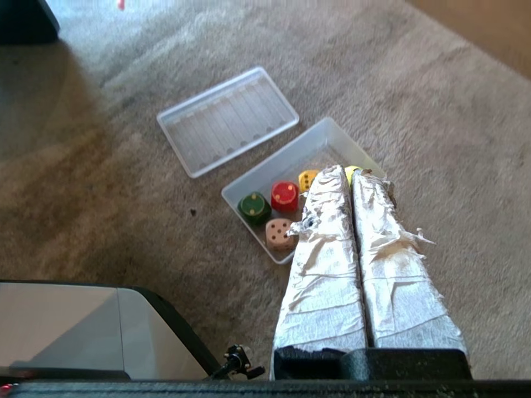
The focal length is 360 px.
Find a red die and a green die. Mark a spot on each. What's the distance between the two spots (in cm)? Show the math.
Red die: pixel (285, 191), depth ≈ 69.3 cm
Green die: pixel (253, 206), depth ≈ 67.9 cm
Gap across the image ≈ 6.7 cm
Depth gap = 69.3 - 67.9 = 1.4 cm
Total distance = √(gap across the image² + depth gap²) = √(6.7² + 1.4²) = 6.8 cm
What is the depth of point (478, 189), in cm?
76.0
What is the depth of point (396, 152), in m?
0.788
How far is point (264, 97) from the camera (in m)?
0.831
